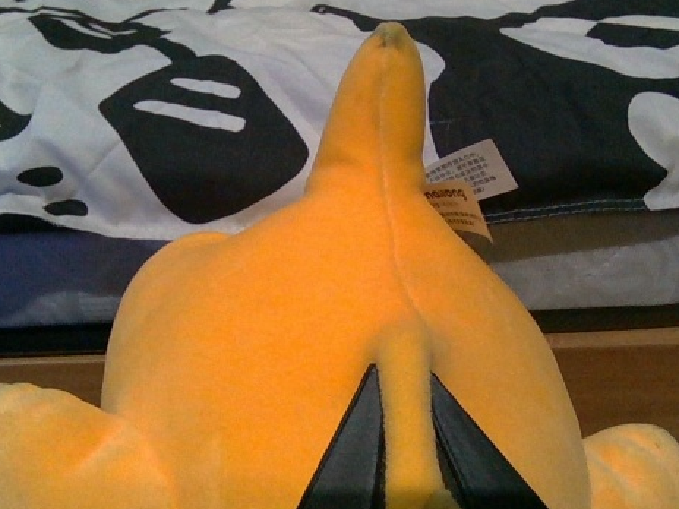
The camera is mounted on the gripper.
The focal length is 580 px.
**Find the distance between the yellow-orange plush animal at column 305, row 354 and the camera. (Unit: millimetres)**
Around 112 millimetres

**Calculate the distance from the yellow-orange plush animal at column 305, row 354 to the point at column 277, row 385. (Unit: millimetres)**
Around 8 millimetres

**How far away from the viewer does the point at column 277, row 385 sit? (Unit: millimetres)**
Around 110 millimetres

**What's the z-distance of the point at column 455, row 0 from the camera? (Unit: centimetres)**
Around 43.1 centimetres

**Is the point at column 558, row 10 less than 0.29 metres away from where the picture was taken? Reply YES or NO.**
NO

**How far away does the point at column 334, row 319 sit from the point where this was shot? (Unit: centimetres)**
Around 11.6 centimetres

